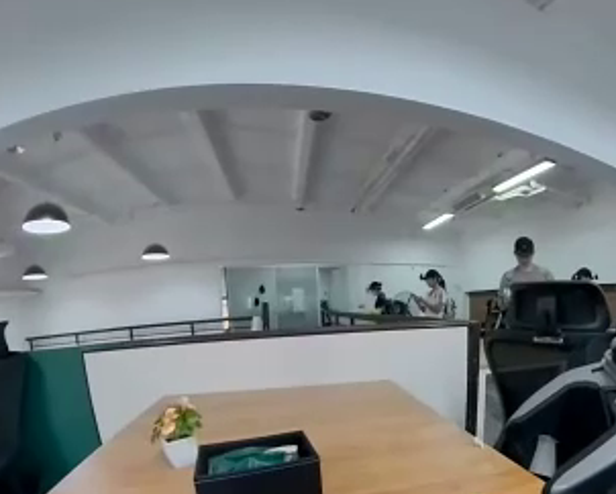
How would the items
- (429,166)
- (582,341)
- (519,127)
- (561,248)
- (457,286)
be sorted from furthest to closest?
1. (457,286)
2. (429,166)
3. (561,248)
4. (519,127)
5. (582,341)

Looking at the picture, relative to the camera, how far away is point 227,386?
126.3cm

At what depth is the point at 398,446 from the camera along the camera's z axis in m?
0.601

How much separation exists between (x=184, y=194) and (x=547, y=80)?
6.110 m

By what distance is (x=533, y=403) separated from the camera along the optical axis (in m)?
0.198

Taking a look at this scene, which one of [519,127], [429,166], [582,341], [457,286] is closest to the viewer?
[582,341]

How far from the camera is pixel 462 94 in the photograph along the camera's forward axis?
167.0cm

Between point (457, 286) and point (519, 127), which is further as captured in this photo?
point (457, 286)

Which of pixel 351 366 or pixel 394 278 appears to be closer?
pixel 351 366

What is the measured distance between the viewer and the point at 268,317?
6346 mm

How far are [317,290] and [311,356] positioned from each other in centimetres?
511.6

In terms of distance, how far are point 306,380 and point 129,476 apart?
2.830 feet

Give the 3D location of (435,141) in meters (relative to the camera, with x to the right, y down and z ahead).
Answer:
(1.733, -1.585, 4.277)

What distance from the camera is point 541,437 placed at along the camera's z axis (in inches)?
7.12

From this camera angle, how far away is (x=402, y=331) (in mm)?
1355

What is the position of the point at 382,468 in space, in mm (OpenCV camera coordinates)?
(138, 451, 509)

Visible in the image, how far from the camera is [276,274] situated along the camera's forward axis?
6483 mm

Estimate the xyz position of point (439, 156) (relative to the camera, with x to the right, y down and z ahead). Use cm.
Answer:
(195.8, -150.1, 464.0)

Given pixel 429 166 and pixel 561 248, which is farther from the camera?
pixel 429 166

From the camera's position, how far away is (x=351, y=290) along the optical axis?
20.345ft

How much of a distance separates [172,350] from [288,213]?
543.7 cm

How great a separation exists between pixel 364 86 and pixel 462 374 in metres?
1.590

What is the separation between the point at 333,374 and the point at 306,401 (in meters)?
0.284
